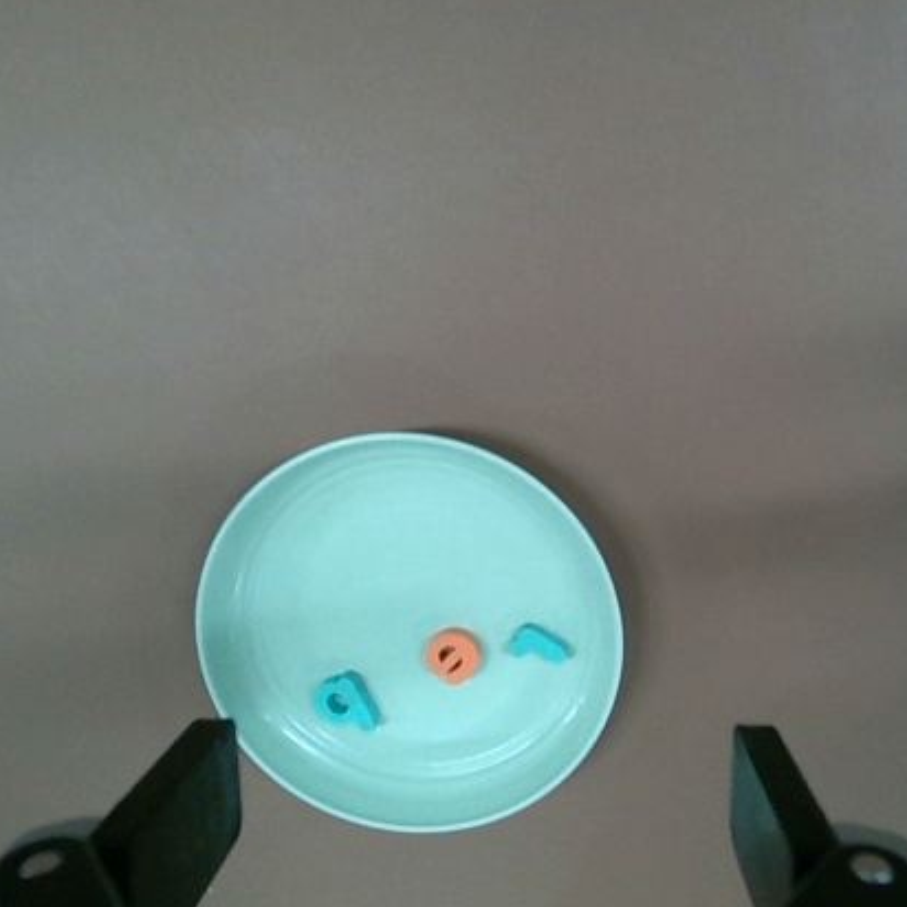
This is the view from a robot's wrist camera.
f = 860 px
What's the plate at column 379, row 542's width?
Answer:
approximately 7.8in
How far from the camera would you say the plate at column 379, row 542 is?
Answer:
approximately 15.8in
